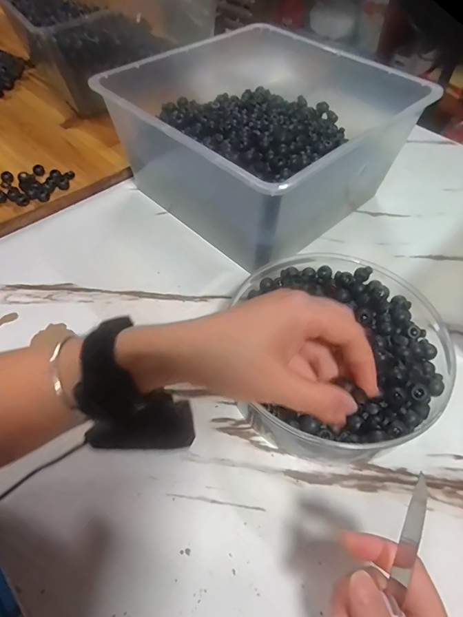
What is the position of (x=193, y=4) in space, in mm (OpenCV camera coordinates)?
(-81, -654, 826)

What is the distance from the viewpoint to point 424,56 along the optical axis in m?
1.26

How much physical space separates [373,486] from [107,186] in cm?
49.0

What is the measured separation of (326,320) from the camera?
218mm

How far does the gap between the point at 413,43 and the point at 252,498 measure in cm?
148.7

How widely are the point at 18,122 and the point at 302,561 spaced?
0.73m

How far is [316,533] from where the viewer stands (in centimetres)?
29.1

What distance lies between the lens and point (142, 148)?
1.715ft

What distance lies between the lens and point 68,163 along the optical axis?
0.56 m

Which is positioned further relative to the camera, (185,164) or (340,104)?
(340,104)

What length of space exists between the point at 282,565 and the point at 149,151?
0.49 meters

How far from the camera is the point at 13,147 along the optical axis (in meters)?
0.59

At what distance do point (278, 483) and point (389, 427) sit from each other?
10.0 centimetres

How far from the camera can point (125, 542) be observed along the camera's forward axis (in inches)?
11.28

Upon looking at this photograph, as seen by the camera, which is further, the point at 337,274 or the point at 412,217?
the point at 412,217

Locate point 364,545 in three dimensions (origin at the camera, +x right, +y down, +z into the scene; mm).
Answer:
(78, 139, 225)

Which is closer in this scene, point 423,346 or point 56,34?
point 423,346

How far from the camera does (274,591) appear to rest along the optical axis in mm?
272

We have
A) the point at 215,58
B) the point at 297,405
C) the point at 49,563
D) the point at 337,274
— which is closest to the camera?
the point at 297,405

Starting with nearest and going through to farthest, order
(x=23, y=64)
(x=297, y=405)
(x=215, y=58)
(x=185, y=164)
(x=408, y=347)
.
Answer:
(x=297, y=405), (x=408, y=347), (x=185, y=164), (x=215, y=58), (x=23, y=64)

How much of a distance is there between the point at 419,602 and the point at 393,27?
1527 millimetres

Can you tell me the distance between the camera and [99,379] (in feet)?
0.73

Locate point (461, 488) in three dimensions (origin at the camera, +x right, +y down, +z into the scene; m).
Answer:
(0.189, 0.148, 0.315)
